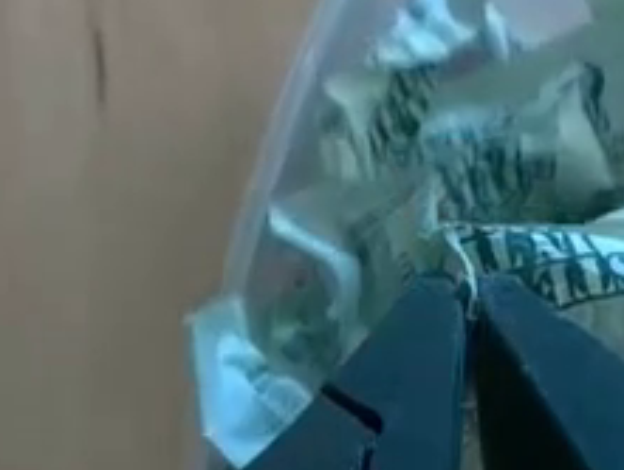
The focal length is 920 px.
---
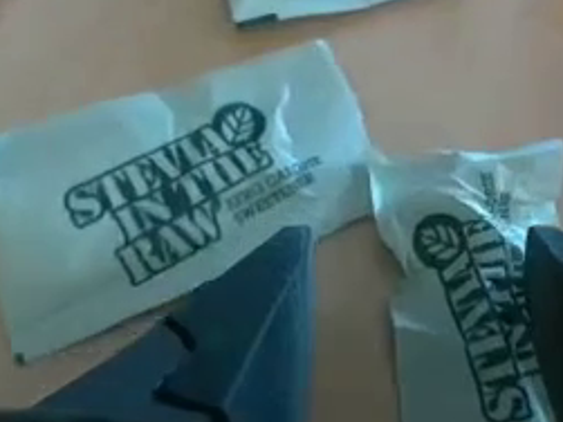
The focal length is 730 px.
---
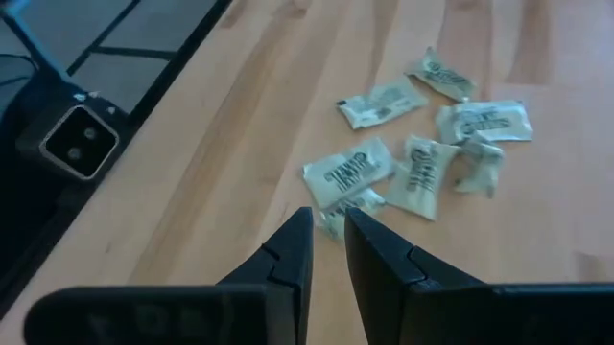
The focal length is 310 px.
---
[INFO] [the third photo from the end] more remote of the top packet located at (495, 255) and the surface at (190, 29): surface at (190, 29)
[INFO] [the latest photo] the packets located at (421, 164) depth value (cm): 20.4
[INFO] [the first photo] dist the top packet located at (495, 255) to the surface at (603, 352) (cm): 3.3
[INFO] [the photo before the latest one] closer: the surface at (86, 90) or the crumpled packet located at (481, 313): crumpled packet located at (481, 313)
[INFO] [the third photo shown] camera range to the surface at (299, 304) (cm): 6.1
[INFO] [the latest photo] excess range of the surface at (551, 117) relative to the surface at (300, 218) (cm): 12.2
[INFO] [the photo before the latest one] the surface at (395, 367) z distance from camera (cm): 10.6
